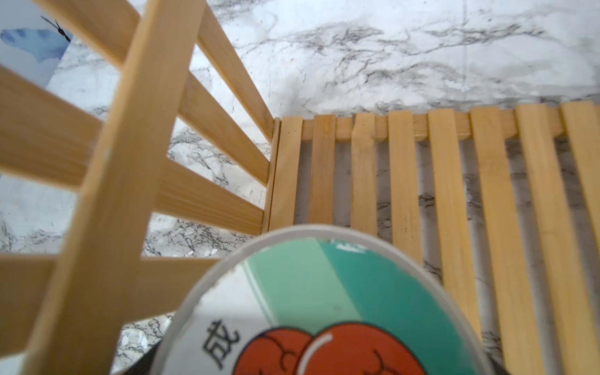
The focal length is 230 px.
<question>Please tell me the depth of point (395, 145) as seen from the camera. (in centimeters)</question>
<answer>18.2 cm</answer>
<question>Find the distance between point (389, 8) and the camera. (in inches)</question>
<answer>9.4 in</answer>
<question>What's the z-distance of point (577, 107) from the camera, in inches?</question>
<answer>6.1 in</answer>
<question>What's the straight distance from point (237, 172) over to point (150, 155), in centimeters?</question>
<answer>14.4 cm</answer>
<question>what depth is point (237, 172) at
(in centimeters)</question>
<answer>22.9 cm</answer>
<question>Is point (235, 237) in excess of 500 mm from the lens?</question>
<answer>No</answer>
